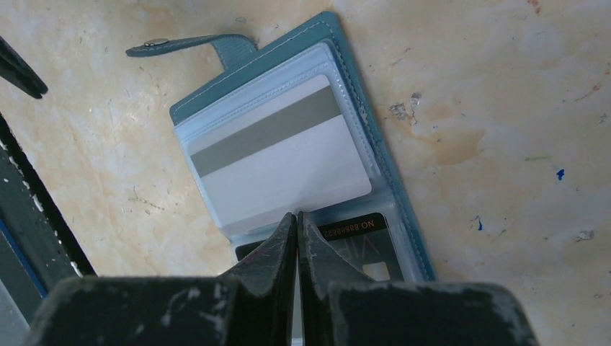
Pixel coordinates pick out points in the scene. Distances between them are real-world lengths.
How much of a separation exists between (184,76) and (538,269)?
191 millimetres

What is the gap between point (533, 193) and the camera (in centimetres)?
12.0

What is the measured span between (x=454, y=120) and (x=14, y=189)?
1.106ft

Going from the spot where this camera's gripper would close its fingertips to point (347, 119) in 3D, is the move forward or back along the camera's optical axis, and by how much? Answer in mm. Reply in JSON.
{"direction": "back", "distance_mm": 20}

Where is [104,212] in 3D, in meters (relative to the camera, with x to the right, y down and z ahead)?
(-0.148, 0.027, 0.226)

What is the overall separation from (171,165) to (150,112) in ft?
0.110

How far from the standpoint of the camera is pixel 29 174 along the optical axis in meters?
0.251

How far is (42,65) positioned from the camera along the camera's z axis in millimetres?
211

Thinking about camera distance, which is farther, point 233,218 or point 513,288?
point 233,218

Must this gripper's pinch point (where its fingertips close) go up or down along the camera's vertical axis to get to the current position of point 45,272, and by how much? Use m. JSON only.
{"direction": "down", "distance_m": 0.067}

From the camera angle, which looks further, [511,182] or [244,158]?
[244,158]

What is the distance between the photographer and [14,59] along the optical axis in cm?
8.6

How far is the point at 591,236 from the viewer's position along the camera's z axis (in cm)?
11.7

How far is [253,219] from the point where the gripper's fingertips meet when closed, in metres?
0.025

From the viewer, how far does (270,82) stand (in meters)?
0.139

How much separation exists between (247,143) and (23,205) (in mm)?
244

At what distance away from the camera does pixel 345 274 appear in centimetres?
7.7

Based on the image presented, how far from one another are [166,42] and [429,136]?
5.63 inches

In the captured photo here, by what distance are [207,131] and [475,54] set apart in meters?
0.123

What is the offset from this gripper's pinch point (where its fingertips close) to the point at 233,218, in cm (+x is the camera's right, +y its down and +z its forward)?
(-3.4, 0.2, 1.5)

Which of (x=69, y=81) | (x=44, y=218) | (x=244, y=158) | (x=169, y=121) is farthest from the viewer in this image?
(x=44, y=218)

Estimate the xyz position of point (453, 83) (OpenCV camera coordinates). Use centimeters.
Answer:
(5.8, -3.6, 12.1)

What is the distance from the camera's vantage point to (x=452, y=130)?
125mm

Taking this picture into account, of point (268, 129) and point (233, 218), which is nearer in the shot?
point (268, 129)

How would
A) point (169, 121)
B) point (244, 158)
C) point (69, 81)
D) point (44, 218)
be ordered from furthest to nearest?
point (44, 218)
point (69, 81)
point (169, 121)
point (244, 158)

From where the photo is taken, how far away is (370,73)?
0.132m

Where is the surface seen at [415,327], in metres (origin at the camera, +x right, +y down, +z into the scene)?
(0.011, 0.015, 0.031)
